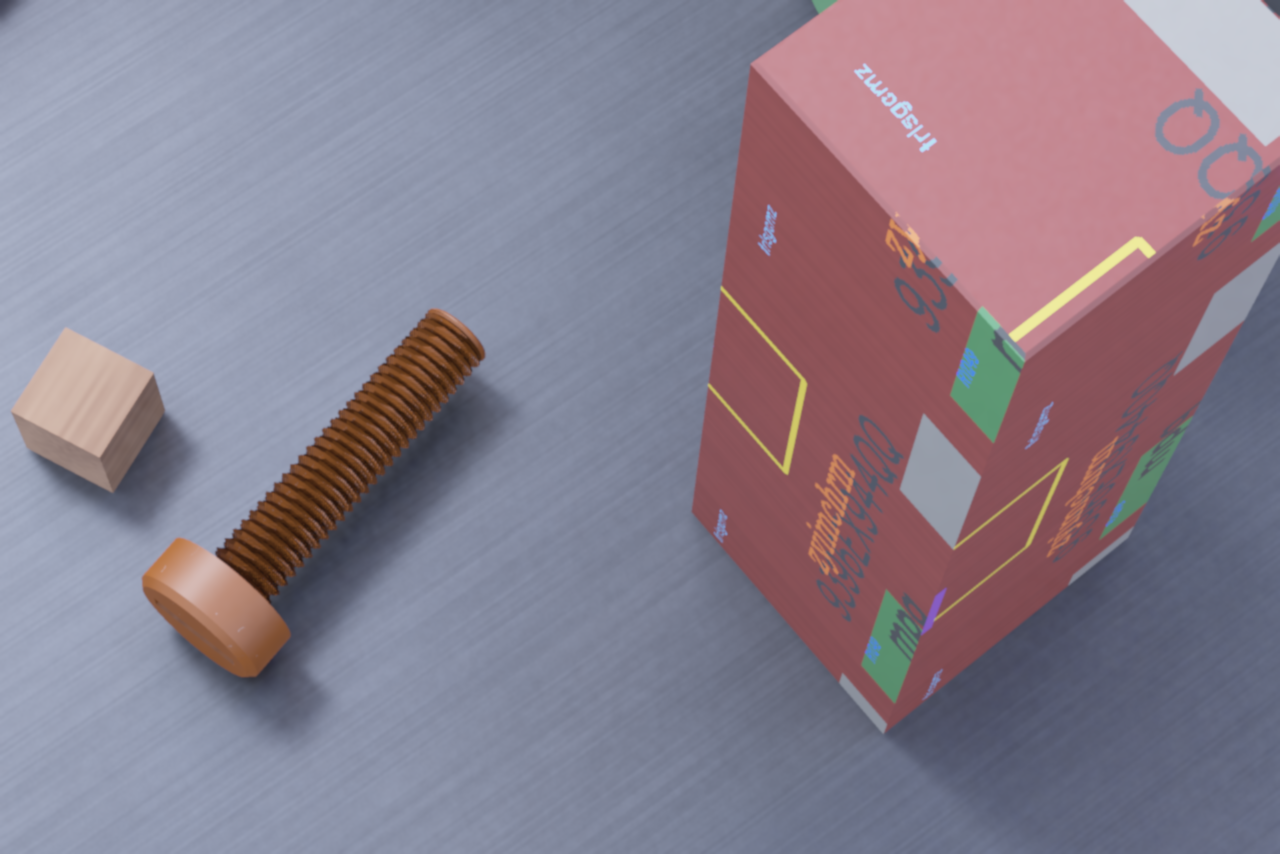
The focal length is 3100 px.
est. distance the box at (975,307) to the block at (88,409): 10 in
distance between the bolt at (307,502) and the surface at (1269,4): 9 in
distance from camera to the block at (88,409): 25 in
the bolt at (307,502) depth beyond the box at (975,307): 7 in
